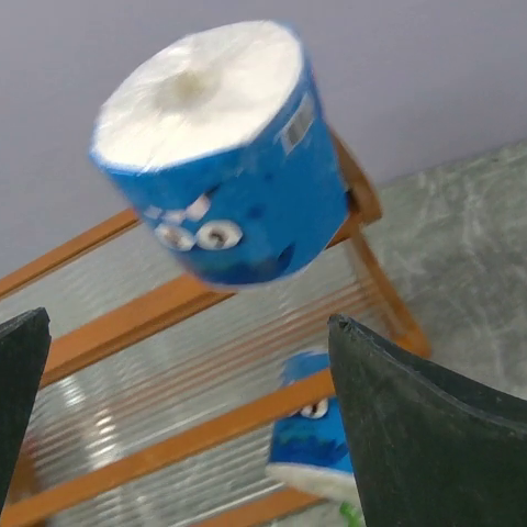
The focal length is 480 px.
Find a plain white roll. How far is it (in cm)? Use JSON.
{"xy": [199, 99], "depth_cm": 21.7}
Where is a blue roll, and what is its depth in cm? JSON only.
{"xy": [212, 147], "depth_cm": 19.6}
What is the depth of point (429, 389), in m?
0.084
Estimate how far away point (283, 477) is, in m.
0.392
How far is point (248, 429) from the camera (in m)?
0.382
